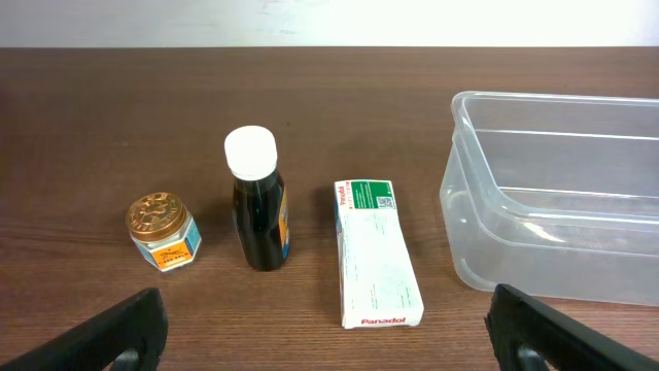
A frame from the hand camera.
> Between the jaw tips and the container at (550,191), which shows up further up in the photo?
the container at (550,191)
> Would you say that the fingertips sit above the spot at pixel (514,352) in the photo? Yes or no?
yes
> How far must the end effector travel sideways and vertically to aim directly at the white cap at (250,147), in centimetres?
left 4.7, then up 0.6
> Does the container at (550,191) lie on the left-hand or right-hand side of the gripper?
right
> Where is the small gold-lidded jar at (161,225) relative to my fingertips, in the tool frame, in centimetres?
left 11.7, then down 5.3, then forward 12.3
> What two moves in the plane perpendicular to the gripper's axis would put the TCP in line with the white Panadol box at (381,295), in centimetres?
right 3.4, then down 8.9
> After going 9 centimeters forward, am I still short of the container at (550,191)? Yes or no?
yes
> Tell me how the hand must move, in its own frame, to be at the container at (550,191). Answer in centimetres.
right 21.6, then down 7.6, then forward 22.1
